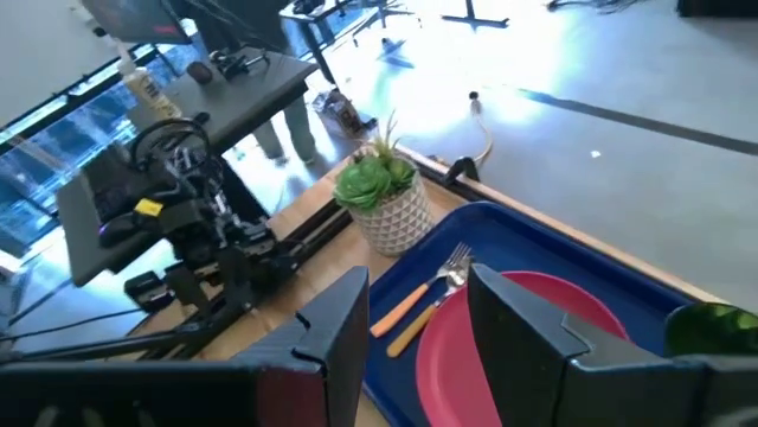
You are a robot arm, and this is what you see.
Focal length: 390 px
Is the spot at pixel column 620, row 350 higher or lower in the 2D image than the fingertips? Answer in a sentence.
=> The spot at pixel column 620, row 350 is lower in the 2D image.
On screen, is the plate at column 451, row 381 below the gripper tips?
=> Yes.
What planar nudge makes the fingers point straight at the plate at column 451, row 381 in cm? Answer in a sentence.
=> Translate 7.3 cm right and 31.7 cm down.
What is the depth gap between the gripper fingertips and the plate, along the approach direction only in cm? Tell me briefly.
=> 29.0 cm ahead.
